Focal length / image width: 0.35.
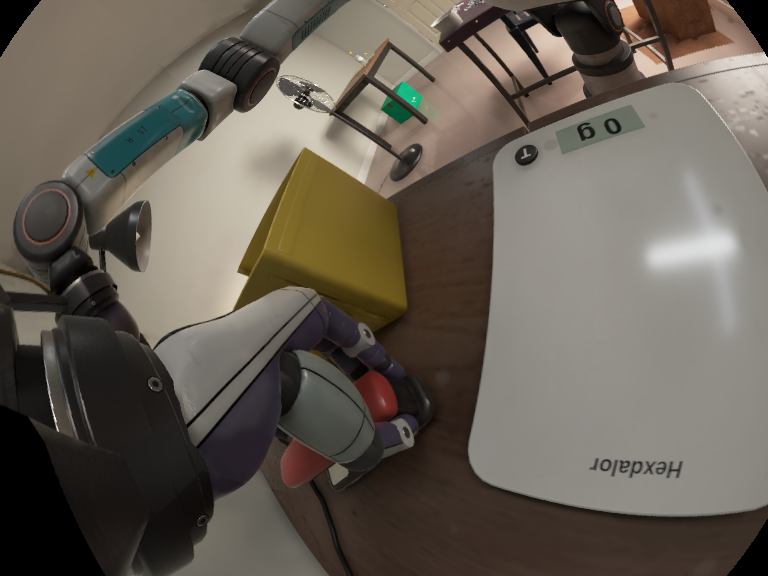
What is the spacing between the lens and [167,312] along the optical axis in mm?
1541

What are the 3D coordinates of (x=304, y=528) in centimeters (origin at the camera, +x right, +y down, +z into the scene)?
(-9.3, 28.2, 21.8)

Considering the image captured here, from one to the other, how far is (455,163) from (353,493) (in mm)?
326

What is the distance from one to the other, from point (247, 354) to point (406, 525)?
173mm

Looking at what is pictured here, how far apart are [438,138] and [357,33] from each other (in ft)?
8.618

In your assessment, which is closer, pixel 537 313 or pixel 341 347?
pixel 537 313

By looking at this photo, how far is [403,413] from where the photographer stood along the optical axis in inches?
5.83

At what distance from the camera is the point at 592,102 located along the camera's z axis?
0.420ft

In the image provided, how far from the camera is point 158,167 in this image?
0.653 ft

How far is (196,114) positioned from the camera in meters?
0.204

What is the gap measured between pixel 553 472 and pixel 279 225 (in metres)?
0.206

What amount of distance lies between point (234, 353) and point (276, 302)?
0.127 ft

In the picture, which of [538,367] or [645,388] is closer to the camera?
[645,388]

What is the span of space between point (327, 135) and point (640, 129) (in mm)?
3067

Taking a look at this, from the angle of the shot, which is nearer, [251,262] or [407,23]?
[251,262]

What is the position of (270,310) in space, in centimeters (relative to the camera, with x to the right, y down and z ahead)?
(-4.0, 0.8, 8.9)

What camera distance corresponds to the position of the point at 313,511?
0.219 meters

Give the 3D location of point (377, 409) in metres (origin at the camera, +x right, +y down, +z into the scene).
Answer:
(-0.004, 0.067, 0.139)

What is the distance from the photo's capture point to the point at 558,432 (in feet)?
0.281

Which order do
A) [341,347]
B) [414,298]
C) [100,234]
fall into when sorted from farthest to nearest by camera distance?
[100,234]
[414,298]
[341,347]

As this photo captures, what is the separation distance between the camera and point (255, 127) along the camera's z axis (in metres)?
2.094

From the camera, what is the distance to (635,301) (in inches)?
3.04

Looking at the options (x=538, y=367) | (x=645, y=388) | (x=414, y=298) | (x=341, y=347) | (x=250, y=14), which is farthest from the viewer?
(x=250, y=14)
